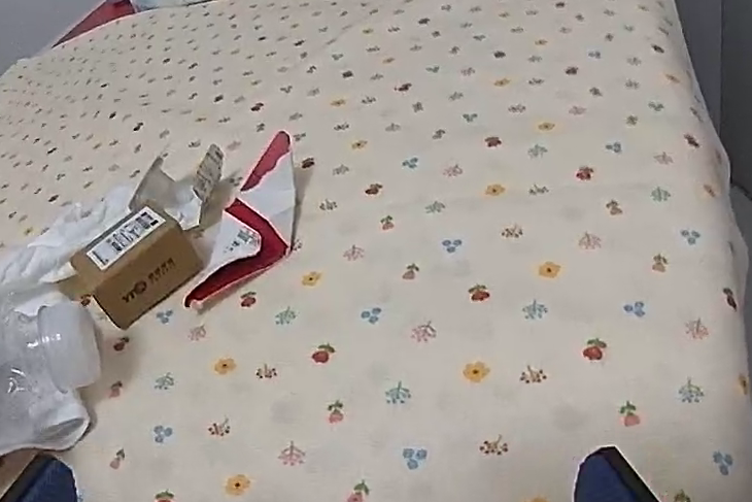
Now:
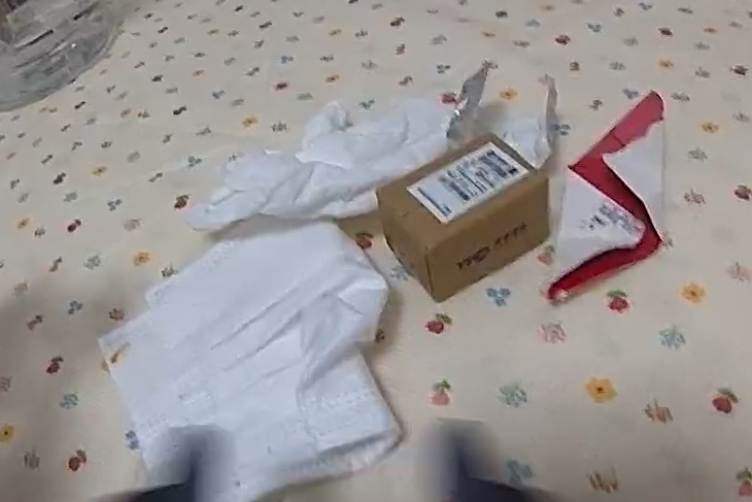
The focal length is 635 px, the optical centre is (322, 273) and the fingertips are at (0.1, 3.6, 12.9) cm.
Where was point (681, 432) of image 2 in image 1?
[284, 384]
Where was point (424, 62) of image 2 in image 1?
[150, 155]
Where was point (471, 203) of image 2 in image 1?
[122, 252]
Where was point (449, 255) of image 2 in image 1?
[113, 292]
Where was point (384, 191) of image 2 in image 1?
[75, 257]
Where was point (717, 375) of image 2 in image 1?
[320, 336]
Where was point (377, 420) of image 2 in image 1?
[71, 412]
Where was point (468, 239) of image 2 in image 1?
[124, 279]
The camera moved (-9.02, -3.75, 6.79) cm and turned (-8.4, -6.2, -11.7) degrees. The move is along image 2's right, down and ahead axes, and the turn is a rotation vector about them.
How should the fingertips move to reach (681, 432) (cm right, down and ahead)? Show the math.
Match in image 1: (284, 384)
Lens distortion: too large to triangulate
Depth ≈ 14.6 cm
Right of the camera ≈ 9.6 cm
Down from the camera ≈ 4.2 cm
From the fingertips = (right, down, depth) - fingertips = (9.6, 4.2, 14.6) - (0.1, 3.6, 12.9) = (9.5, 0.6, 1.7) cm
If I closed now, would that point be between the fingertips? no
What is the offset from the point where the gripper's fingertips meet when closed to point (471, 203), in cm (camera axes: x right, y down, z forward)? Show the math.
Match in image 1: (122, 252)
Lens distortion: small
With the camera's turn undone = (122, 252) rotated by (8.4, 6.2, 11.7) degrees = (210, 127)
Parallax in x = 210 - 471 = -261 px
Pixels from centre = 210 - 322 = -112 px
Depth = (focal length × move right - pixels from centre × move ahead) / parallax = (635 × (-9.02) - (-112) × 6.79) / (-261) = (-5727.7 - (-760.48)) / (-261) = -4967.22 / (-261) = 19.0 cm
Right of the camera = (x - centre x) × depth / focal length = (471 - 322) × 19.0 / 635 = 4.5 cm
Down from the camera = (y - centre y) × depth / focal length = (203 - 273) × 19.0 / 635 = -2.1 cm
From the fingertips = (right, down, depth) - fingertips = (4.5, -2.1, 19.0) - (0.1, 3.6, 12.9) = (4.4, -5.7, 6.1) cm
If I closed now, would that point be between the fingertips? no
